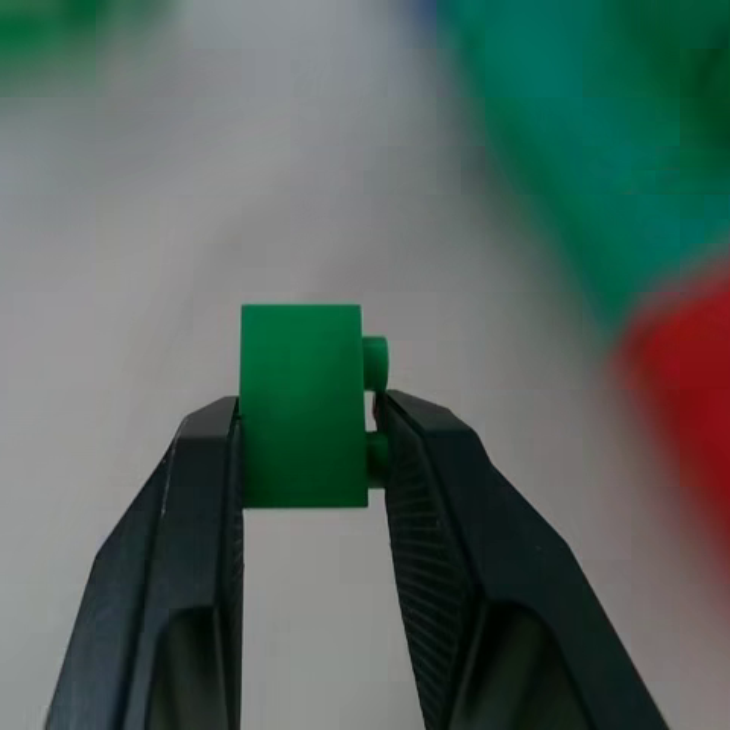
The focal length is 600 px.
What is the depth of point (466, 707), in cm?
6.5
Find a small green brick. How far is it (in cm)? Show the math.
Location: (301, 400)
Edge pixels: (312, 304), (312, 508)
Size in the image = 508 - 304 = 204 px
Actual size ≈ 3.1 cm
Distance = focal length · actual size / size in the image = 600 · 3.1 / 204 = 9.1 cm
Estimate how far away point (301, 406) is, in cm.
9.1
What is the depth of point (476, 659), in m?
0.062
